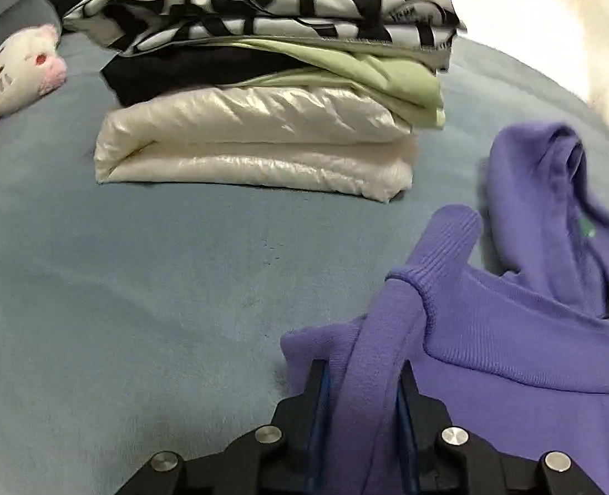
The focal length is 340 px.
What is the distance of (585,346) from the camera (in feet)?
0.55

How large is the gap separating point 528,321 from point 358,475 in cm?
15.8

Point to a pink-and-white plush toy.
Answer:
[13,75]

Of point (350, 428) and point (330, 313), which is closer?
point (350, 428)

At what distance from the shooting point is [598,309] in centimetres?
19.5

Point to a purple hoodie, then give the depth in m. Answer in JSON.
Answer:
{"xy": [551, 397], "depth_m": 0.145}

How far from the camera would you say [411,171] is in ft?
0.90

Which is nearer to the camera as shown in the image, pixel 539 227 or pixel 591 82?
pixel 539 227

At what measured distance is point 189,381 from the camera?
0.16 meters

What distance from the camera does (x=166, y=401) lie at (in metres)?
0.15

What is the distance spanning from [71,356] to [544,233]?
0.37m

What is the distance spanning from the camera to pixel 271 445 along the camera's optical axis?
0.227 feet

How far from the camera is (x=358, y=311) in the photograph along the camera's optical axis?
7.90 inches

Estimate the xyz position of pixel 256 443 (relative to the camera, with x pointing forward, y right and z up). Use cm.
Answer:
(7.0, -1.3, -4.5)

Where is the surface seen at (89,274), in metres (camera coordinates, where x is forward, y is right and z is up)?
(0.200, -0.148, -0.013)

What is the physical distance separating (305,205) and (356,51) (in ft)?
0.40

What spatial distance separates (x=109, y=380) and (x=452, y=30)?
12.65 inches

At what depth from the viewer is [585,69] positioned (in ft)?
2.44

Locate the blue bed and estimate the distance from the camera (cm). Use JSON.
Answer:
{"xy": [107, 286], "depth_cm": 19.6}
